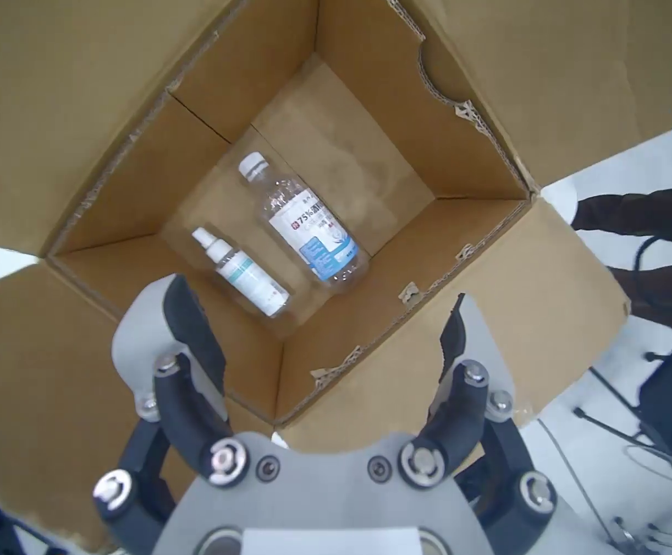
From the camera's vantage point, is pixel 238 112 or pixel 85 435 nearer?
pixel 85 435

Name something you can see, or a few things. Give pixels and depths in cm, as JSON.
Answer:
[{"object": "box", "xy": [381, 99], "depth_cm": 26.8}]

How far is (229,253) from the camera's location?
308 millimetres

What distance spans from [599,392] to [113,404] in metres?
2.043

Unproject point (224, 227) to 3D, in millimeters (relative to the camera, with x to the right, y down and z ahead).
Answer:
(-141, -63, 325)

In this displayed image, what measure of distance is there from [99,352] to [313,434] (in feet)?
0.576

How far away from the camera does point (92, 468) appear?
0.123 m

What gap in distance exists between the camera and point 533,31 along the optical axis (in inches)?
5.73

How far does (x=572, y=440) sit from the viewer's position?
53.71 inches

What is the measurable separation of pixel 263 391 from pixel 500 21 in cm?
33.6

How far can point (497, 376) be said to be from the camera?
9.0cm

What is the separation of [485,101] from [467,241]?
0.335ft

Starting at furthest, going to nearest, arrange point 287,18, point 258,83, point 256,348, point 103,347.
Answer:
point 256,348, point 258,83, point 287,18, point 103,347

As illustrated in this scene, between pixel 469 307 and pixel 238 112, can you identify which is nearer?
pixel 469 307

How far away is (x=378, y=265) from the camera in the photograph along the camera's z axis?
1.068 ft

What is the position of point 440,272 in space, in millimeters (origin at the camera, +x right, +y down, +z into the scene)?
(87, -4, 222)

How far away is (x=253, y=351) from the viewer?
11.78 inches

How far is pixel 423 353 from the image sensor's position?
0.210 meters
